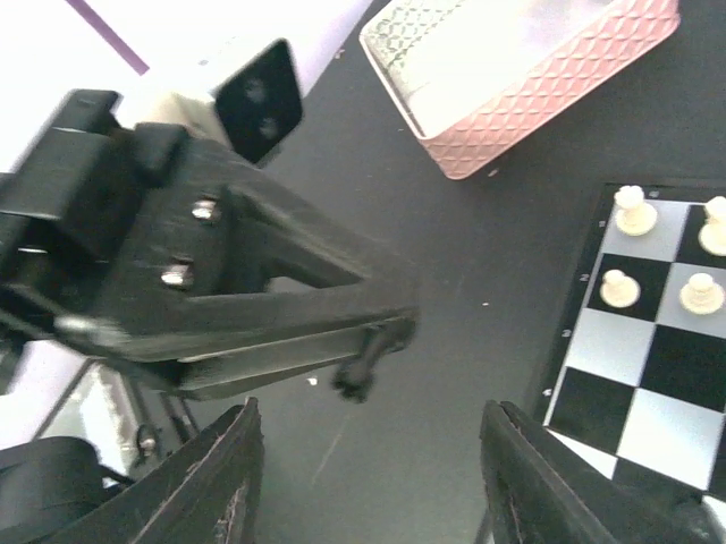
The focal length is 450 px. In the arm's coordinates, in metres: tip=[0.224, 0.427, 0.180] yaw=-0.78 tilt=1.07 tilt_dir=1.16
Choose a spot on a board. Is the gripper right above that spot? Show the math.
Board: at (633, 390)
Going straight down, the gripper lands at: (559, 479)
Gap right in the picture ~ 0.043 m
Gap up in the picture ~ 0.034 m
Picture right, in the arm's axes = (cos(yaw), sin(yaw)) = (cos(-0.78), sin(-0.78)) = (0.711, -0.703)
Picture up, in the arm's axes = (-sin(yaw), cos(yaw)) = (0.703, 0.711)
Move = gap right * picture right + gap up * picture up = 0.043 * (0.711, -0.703) + 0.034 * (0.703, 0.711) = (0.054, -0.006) m
Goal = tip + move = (0.224, 0.427) + (0.054, -0.006) = (0.278, 0.421) m
Distance to move = sqrt(0.054**2 + (-0.006)**2) = 0.054 m
Lined up (within 0.02 m)? 0.054 >= 0.02, so no
